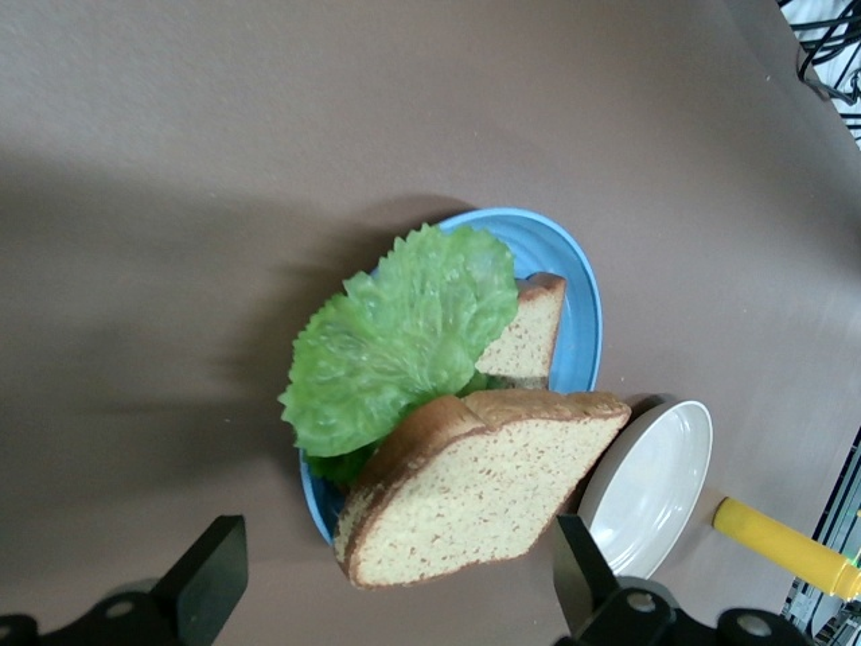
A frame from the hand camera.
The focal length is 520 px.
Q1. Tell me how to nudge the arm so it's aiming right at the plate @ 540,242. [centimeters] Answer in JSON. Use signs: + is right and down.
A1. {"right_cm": 7, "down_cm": -10}

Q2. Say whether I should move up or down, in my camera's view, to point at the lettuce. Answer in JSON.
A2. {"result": "up"}

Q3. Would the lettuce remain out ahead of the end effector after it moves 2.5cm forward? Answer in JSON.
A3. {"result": true}

